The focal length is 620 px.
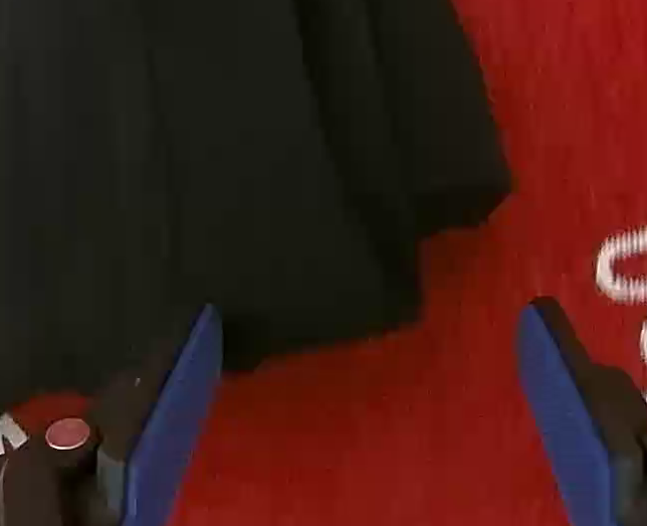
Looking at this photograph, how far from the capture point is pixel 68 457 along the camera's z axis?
7.5cm

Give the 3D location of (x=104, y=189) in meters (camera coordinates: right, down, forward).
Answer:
(-0.057, -0.018, 0.155)

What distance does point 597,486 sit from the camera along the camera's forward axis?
7.4 centimetres

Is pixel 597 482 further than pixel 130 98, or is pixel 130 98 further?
pixel 130 98

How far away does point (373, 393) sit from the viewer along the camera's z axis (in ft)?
0.633

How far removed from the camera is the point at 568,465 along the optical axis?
0.285 feet

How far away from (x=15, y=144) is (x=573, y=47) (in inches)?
6.83

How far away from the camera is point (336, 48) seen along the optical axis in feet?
0.443

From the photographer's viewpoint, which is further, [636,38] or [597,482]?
[636,38]

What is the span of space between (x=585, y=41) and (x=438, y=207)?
0.240 ft

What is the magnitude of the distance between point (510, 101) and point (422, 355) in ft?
0.266

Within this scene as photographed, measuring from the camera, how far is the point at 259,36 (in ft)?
0.442

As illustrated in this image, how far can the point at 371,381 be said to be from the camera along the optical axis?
193mm

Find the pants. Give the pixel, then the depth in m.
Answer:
[143, 114], 0.147 m

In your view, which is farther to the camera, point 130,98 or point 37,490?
point 130,98

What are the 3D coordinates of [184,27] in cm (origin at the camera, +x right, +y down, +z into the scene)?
(-3.5, -5.7, 14.2)

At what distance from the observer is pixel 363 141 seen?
13.1 centimetres

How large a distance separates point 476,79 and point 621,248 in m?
0.064
